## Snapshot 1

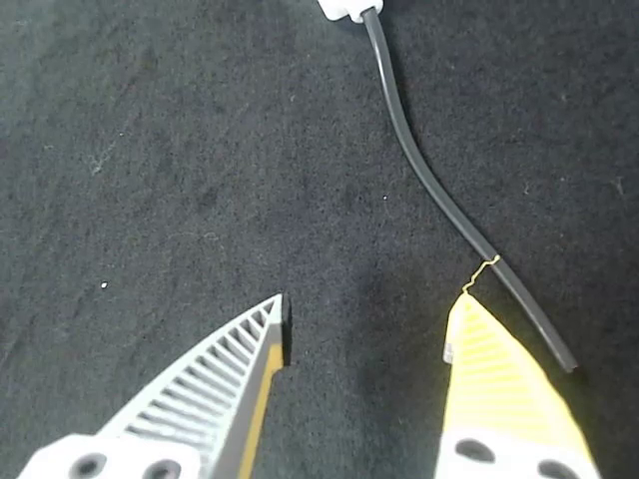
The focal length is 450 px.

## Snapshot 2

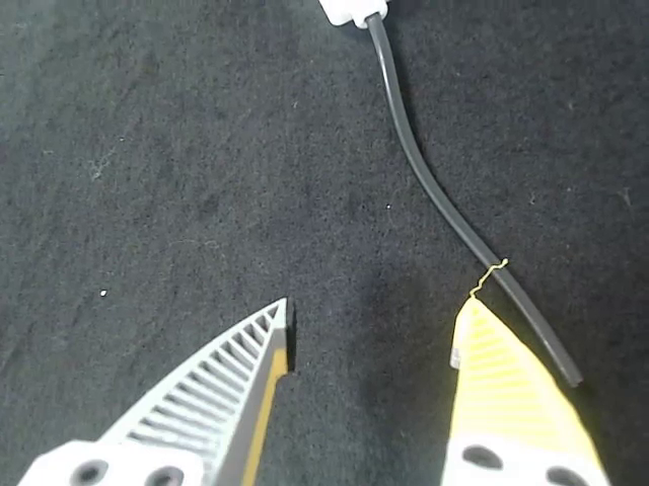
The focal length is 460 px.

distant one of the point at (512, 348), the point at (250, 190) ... the point at (250, 190)
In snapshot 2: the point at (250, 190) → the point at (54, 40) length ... 13.7 cm
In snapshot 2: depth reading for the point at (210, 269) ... 17.4 cm
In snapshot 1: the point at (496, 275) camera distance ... 14.0 cm
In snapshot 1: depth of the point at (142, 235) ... 18.6 cm
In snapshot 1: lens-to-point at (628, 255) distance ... 13.1 cm
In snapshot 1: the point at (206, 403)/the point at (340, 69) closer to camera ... the point at (206, 403)
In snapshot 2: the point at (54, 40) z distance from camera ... 22.4 cm
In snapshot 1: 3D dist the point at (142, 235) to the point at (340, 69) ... 10.3 cm
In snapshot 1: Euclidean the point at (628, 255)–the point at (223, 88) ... 15.4 cm
